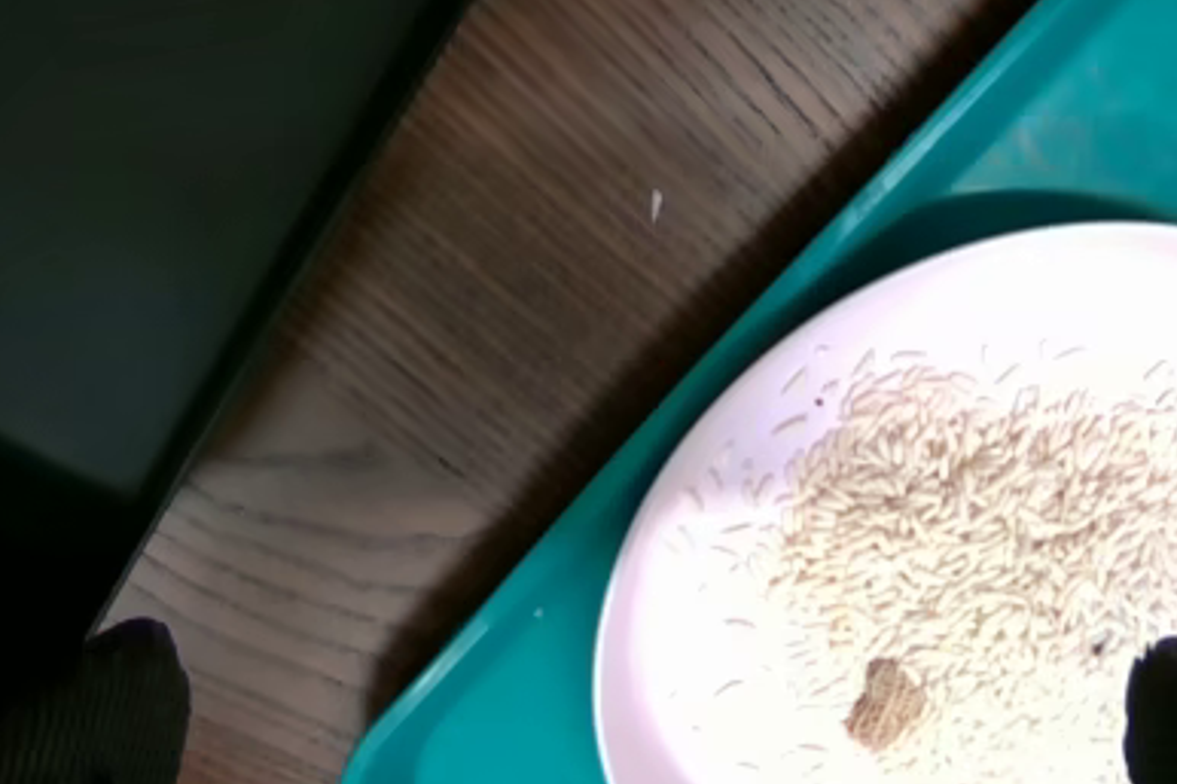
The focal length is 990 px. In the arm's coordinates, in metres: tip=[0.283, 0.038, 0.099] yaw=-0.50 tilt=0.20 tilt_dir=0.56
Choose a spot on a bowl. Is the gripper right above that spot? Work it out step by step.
Bowl: at (1157, 294)
Going straight down, the gripper lands at: (605, 343)
Offset right in the picture ≈ 0.108 m
Offset up in the picture ≈ 0.011 m
Picture right, in the arm's axes = (cos(yaw), sin(yaw)) = (cos(-0.50), sin(-0.50)) = (0.878, -0.479)
Picture up, in the arm's axes = (-sin(yaw), cos(yaw)) = (0.479, 0.878)
Move = offset right * picture right + offset up * picture up = 0.108 * (0.878, -0.479) + 0.011 * (0.479, 0.878) = (0.100, -0.042) m
New position = tip + move = (0.283, 0.038) + (0.100, -0.042) = (0.383, -0.004) m
Distance to move = sqrt(0.100^2 + (-0.042)^2) = 0.108 m
Lined up (within 0.02 m)? 0.108 >= 0.02, so no
